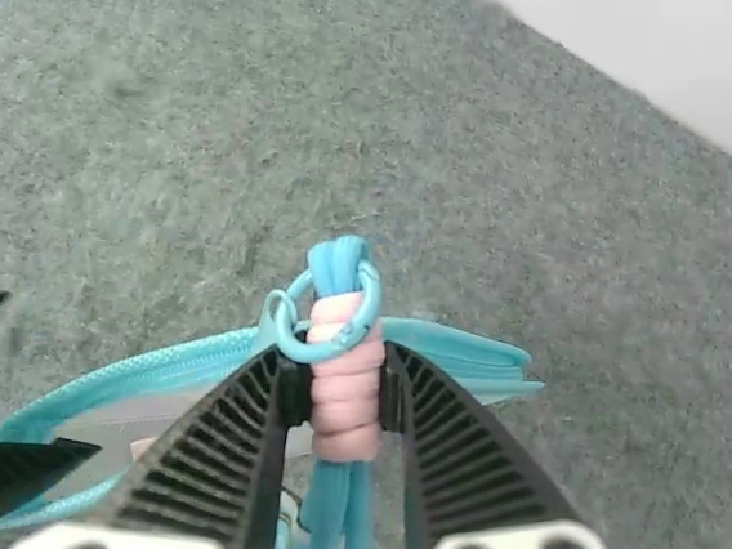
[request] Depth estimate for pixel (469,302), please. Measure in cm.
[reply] About 37.9 centimetres.
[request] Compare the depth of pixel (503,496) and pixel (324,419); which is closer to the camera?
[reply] The closer one is pixel (503,496).
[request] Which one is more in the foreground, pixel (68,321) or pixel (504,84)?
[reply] Pixel (68,321) is closer.
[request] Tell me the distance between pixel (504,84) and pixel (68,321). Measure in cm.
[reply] Looks like 33.8 centimetres.
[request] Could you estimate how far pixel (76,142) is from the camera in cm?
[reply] I'd say 38.0 centimetres.
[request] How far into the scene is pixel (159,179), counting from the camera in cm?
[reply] About 37.9 centimetres from the camera.
